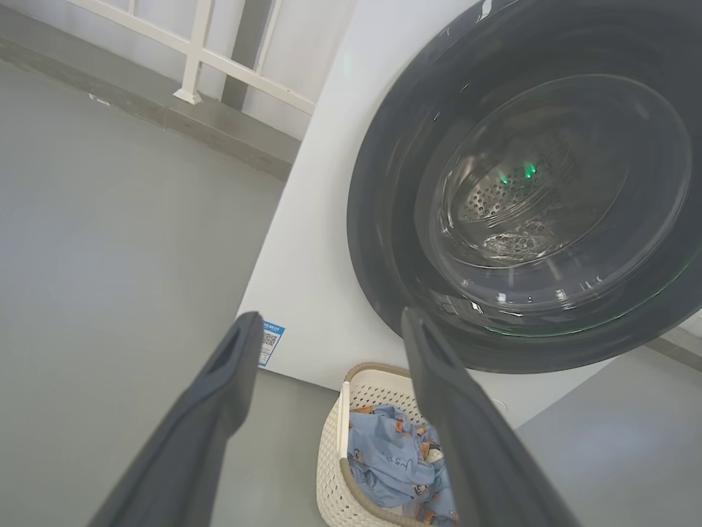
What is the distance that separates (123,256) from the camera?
0.67 m

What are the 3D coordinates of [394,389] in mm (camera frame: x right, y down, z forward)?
(72, 210, 605)

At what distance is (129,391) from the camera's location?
49.8 cm

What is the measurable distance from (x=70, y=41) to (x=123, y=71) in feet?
0.65

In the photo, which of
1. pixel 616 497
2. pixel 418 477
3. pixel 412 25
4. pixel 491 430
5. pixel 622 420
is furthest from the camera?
pixel 622 420

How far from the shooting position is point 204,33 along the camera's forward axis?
1.02m

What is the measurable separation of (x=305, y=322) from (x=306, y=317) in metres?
0.01

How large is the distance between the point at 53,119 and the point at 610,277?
1241 mm

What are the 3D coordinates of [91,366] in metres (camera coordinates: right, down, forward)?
(-0.366, 0.146, 0.497)

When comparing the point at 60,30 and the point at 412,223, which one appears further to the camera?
the point at 60,30

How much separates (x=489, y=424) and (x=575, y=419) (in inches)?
43.16

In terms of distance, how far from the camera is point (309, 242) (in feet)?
1.50

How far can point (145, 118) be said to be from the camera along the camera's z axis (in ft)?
3.57

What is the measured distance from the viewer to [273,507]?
0.48m

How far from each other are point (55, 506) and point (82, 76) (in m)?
1.14

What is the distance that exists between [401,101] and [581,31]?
0.16 meters

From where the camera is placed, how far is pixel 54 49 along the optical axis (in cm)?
100.5

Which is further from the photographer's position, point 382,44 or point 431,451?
point 431,451

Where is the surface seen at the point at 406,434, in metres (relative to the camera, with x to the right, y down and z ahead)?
(0.088, 0.268, 0.571)

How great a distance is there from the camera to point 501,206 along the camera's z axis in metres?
0.47

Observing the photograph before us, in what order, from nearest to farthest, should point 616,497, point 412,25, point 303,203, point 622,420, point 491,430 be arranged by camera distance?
point 491,430 < point 412,25 < point 303,203 < point 616,497 < point 622,420

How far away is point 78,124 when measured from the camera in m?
0.92

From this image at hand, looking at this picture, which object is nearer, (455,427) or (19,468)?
(455,427)
